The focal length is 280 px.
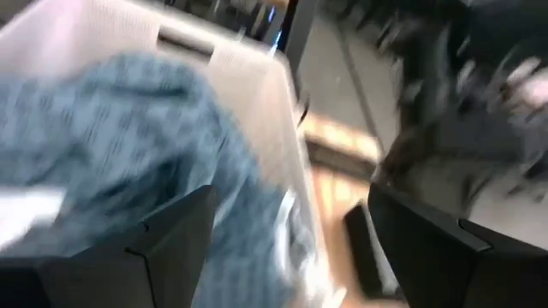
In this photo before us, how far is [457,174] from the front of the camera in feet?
0.602

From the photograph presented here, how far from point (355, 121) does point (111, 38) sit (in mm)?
2400

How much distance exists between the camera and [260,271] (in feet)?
0.634

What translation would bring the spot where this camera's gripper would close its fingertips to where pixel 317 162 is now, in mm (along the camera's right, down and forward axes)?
(94, 4, 546)

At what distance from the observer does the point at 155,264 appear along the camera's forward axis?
0.204 ft

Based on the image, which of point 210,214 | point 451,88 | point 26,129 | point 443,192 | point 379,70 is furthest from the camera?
point 379,70

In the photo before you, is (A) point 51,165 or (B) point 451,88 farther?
(B) point 451,88

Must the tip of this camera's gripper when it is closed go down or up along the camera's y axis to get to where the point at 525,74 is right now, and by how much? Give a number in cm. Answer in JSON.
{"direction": "up", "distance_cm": 7.5}

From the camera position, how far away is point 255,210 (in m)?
0.211

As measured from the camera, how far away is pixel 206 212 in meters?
0.095

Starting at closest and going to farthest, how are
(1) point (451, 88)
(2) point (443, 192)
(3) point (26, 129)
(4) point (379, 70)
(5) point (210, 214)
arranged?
(5) point (210, 214)
(3) point (26, 129)
(2) point (443, 192)
(1) point (451, 88)
(4) point (379, 70)

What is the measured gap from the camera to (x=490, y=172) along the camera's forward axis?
17.9 cm

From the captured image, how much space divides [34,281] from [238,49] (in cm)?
42.1

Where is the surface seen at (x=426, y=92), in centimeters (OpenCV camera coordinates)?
(13.3, -5.2, 24.0)

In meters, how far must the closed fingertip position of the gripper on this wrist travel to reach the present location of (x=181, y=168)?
0.106

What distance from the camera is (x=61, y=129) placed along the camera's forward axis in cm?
16.9

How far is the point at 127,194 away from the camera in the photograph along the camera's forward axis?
18.2cm

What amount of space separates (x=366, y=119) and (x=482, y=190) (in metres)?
2.649

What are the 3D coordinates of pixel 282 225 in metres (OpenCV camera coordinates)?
(0.008, 0.053, 0.206)

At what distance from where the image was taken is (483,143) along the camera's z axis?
0.573 ft

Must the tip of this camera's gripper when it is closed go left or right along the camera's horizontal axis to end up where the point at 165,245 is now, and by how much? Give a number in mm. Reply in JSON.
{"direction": "left", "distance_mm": 36}

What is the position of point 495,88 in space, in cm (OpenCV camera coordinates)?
(17.1, -5.0, 21.2)

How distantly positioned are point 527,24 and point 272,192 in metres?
0.216

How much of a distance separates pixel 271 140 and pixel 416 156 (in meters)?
0.218

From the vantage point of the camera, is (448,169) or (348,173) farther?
(348,173)

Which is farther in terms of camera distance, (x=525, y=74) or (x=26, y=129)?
(x=525, y=74)

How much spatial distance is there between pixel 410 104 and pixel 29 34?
0.359 meters
